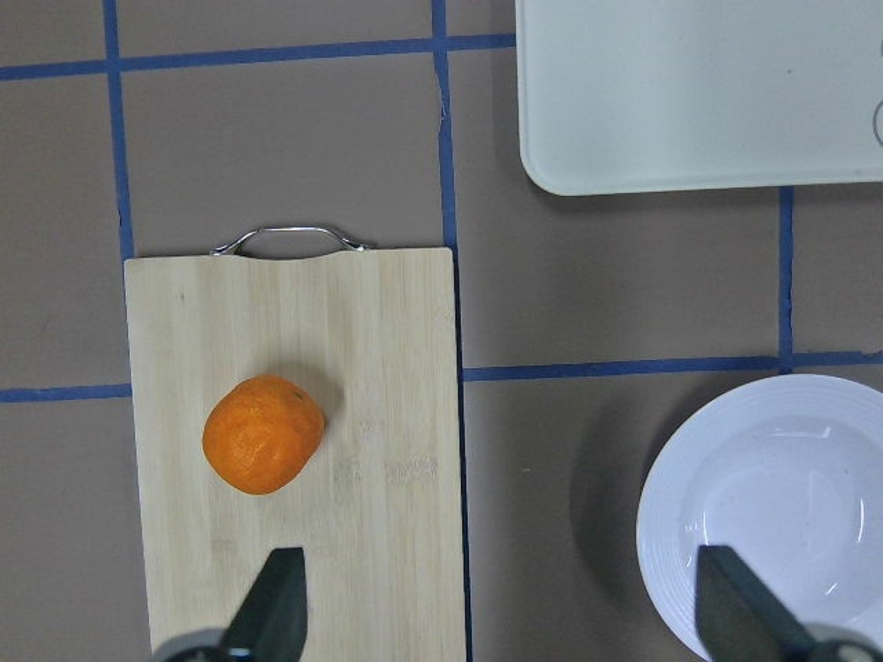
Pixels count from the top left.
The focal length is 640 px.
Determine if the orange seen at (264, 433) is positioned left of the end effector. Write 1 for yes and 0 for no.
1
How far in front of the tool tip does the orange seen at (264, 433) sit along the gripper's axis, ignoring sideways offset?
25.6 cm.
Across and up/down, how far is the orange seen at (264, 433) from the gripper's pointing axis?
Left: 13.1 cm and down: 3.6 cm.
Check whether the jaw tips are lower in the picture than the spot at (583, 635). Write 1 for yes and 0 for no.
0.
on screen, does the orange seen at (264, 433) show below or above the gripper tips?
Above.
